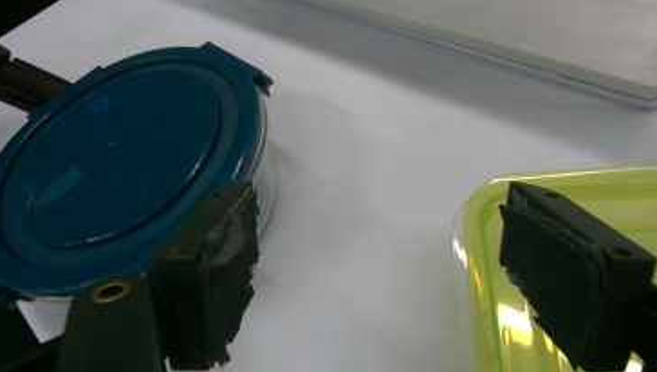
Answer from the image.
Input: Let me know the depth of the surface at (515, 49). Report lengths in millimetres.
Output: 243 mm
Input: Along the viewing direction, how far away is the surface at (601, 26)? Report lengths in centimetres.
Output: 23.5 cm
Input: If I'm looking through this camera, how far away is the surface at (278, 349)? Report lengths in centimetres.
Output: 19.0 cm
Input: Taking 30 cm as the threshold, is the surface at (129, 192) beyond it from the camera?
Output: no
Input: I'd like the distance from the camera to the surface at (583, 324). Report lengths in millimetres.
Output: 71 mm
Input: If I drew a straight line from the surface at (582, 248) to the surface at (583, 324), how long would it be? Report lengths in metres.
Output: 0.014 m
